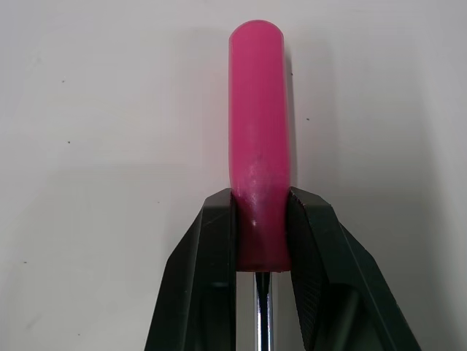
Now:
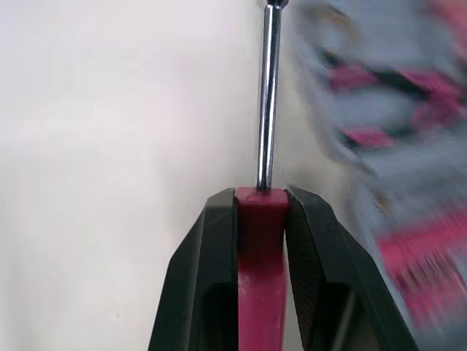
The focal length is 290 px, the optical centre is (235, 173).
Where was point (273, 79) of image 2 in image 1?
moved
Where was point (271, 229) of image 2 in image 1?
moved
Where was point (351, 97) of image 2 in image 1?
out of view
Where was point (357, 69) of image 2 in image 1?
out of view
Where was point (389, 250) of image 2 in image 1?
out of view
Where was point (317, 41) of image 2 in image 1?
out of view
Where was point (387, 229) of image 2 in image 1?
out of view
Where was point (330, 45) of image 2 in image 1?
out of view
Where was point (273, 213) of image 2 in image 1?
moved
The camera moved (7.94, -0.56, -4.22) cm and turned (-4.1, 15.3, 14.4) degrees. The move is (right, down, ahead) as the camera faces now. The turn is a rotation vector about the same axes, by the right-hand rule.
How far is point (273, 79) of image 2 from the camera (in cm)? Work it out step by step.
In image 1: it moved, so can't triangulate
Depth by eye ≈ 9.0 cm
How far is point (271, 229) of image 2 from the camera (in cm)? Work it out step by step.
In image 1: it moved, so can't triangulate
Depth by eye ≈ 8.9 cm
